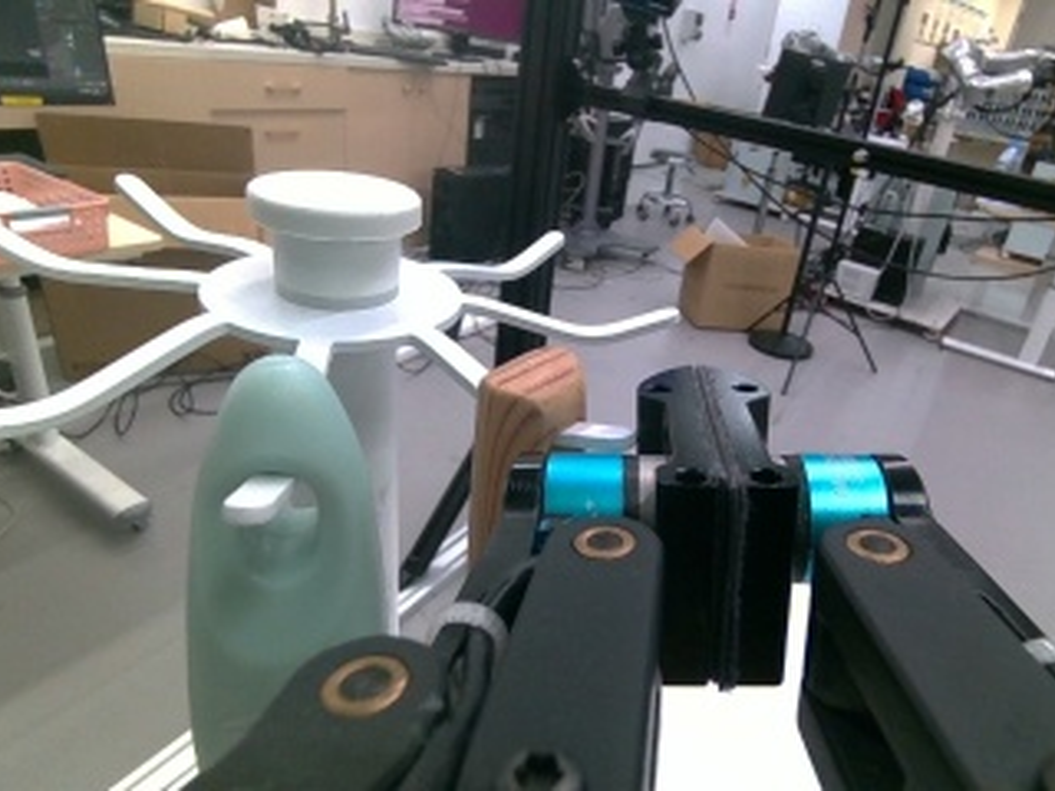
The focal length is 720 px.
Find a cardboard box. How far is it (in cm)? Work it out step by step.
Location: (736, 288)
Endpoints: (684, 275), (792, 275)
Size in pixels = 792 - 684 = 108 px
True size: about 46.0 cm
Depth = focal length * true size / size in pixels = 720 * 46.0 / 108 = 306.7 cm
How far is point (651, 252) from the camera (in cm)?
385.3
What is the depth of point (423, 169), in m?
3.283
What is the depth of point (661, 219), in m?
4.333
